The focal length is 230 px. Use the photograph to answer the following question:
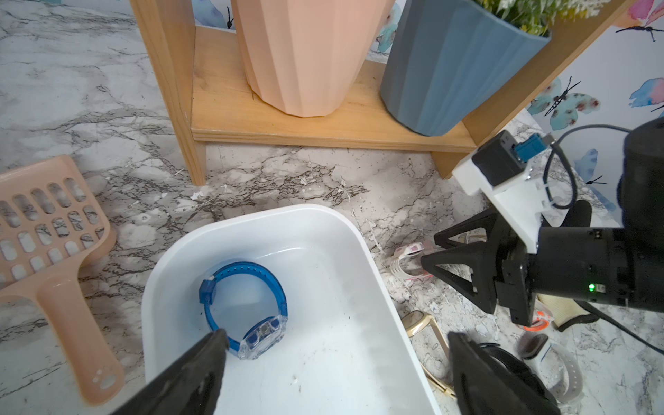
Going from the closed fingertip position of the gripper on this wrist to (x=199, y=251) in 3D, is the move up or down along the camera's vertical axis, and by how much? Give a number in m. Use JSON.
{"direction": "up", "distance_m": 0.021}

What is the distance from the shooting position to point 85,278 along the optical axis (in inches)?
7.56

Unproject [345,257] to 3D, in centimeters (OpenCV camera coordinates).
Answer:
(1.0, 4.5, 23.9)

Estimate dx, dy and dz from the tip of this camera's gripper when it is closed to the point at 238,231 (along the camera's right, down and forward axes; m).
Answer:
(-0.081, -0.035, 0.098)

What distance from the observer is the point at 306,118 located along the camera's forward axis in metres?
0.245

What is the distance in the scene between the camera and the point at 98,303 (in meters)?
0.187

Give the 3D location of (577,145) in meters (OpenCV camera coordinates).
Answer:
(0.622, -0.159, 0.595)

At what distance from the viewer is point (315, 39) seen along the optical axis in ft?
0.551

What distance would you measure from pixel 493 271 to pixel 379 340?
11.4 cm

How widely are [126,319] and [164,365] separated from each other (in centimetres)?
8.2

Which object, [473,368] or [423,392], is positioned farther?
[423,392]

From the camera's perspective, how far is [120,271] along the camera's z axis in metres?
0.202

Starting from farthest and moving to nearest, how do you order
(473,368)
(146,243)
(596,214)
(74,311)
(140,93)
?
(596,214)
(140,93)
(146,243)
(74,311)
(473,368)

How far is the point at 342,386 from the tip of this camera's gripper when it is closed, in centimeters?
15.2

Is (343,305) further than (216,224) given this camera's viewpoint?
Yes

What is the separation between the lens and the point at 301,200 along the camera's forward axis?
0.943 ft

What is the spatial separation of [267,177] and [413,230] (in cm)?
20.3

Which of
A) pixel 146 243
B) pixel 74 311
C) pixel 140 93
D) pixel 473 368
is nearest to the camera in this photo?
pixel 473 368

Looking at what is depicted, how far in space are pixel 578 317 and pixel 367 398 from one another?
0.315 metres

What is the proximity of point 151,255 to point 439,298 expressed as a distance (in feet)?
1.014

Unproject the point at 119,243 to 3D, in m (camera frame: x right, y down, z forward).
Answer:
(-0.196, 0.027, 0.211)

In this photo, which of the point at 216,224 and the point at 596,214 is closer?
the point at 216,224

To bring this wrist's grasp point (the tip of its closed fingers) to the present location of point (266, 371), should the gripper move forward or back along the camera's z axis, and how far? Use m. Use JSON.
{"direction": "forward", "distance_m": 0.102}

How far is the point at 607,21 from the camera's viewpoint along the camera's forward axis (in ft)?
0.664

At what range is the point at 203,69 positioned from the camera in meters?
0.230

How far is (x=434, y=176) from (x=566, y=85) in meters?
0.544

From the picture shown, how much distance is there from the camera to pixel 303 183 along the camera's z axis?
300mm
